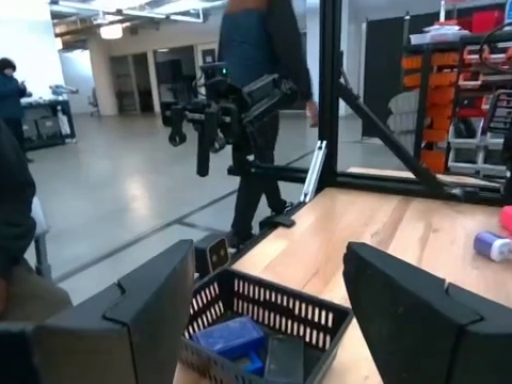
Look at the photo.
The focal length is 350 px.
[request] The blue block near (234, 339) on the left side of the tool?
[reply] yes
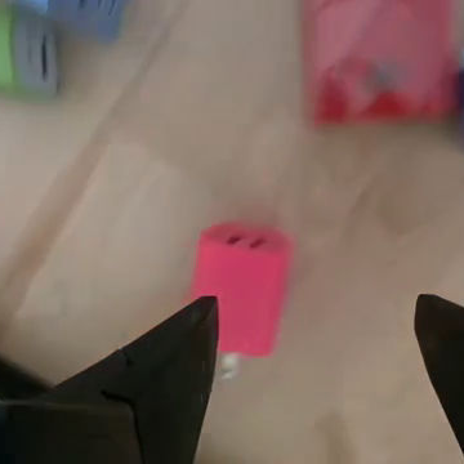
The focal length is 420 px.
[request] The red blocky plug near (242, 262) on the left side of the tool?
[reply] yes
